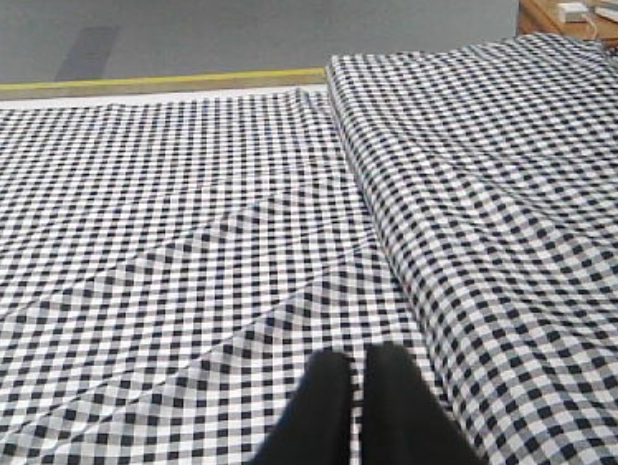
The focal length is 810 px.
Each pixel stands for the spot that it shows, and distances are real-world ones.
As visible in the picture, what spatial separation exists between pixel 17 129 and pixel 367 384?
4.548ft

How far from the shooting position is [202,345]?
85.4cm

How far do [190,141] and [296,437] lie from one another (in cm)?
123.9

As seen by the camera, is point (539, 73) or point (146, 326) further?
point (539, 73)

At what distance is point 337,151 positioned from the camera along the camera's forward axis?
124.3cm

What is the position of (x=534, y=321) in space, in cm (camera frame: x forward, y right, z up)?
(71.0, 19.8, -7.9)

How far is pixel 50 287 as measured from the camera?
962 mm

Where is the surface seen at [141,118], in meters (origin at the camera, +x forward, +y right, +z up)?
(1.403, -0.284, 0.194)

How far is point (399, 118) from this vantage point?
1.16m

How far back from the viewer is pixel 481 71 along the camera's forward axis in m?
1.27

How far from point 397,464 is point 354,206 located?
1.01 meters

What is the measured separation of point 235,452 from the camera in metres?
0.72

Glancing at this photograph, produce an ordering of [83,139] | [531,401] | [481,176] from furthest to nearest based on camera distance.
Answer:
[83,139] → [481,176] → [531,401]

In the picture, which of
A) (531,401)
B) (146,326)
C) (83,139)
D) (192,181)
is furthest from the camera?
(83,139)

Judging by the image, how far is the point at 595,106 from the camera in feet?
3.65

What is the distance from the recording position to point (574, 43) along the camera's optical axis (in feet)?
4.45

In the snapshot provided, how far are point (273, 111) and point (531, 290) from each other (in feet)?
2.41

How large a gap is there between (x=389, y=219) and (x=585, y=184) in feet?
0.76

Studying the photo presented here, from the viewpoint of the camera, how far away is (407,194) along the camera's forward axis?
962mm

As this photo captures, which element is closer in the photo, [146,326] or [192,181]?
[146,326]

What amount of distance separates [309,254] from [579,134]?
15.28 inches

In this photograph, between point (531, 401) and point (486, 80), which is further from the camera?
point (486, 80)

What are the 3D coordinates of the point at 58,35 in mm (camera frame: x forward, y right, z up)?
(3577, -1076, 850)
